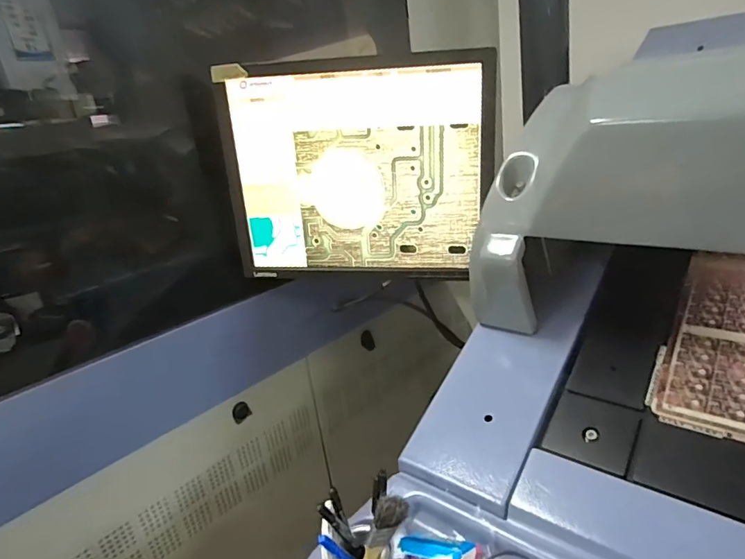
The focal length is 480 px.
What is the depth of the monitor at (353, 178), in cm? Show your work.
Edge pixels: (225, 163), (495, 163)
True size ≈ 37.9 cm
Size in the image = 495 - 225 = 270 px
Depth = focal length × true size / size in the image = 480 × 37.9 / 270 = 67.4 cm
